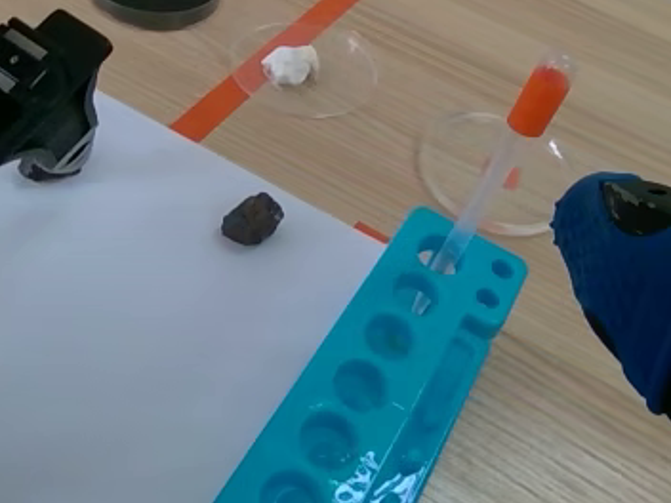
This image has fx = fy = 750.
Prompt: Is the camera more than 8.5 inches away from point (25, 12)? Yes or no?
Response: yes

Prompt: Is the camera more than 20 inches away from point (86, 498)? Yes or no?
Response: no

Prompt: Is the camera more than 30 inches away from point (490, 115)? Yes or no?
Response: no

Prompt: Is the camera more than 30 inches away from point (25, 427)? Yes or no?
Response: no

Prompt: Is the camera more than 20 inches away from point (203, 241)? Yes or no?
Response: no

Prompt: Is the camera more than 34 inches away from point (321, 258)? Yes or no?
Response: no

